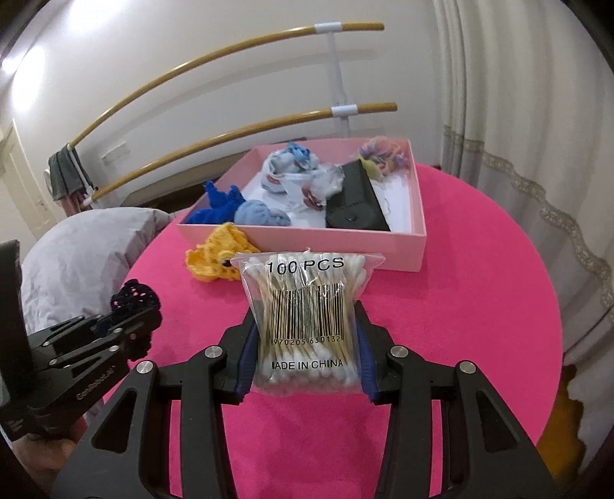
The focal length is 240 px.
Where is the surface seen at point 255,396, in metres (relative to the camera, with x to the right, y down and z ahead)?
(-0.039, 0.116, 0.158)

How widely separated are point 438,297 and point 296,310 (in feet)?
0.487

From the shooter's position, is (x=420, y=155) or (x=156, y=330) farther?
(x=420, y=155)

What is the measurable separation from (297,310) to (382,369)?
5.0 cm

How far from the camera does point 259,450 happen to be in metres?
0.122

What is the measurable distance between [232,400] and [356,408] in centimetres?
11.6

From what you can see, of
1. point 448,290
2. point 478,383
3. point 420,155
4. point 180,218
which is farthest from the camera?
point 420,155

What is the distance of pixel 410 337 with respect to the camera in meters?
0.169

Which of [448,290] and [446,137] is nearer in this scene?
[448,290]

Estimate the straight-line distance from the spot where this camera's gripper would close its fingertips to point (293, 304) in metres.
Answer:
0.023

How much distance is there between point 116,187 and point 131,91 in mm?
736

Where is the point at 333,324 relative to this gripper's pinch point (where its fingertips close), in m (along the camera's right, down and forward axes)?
(0.012, -0.001, -0.024)

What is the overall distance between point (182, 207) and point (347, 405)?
1.609 meters

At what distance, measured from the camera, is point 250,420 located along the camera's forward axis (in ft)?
0.464

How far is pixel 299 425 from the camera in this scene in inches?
5.30

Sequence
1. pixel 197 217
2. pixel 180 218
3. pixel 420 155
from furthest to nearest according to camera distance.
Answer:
pixel 420 155 → pixel 180 218 → pixel 197 217

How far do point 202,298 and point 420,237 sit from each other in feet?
0.755

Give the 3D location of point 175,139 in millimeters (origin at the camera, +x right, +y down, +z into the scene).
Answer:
(-931, -790, 1400)

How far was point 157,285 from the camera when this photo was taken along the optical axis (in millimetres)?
275

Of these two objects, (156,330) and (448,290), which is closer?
(448,290)

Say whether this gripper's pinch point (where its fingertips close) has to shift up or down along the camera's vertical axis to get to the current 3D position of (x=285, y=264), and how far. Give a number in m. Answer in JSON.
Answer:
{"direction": "up", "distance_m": 0.029}

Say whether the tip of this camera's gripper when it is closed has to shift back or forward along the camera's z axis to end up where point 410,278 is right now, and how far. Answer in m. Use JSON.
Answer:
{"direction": "forward", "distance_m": 0.081}

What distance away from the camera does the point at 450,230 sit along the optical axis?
0.789ft

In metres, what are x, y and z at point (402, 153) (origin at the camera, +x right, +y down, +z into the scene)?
(0.153, -0.148, 0.327)

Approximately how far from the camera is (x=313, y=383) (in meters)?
0.090

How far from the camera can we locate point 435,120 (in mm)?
1288

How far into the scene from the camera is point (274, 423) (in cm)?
13.9
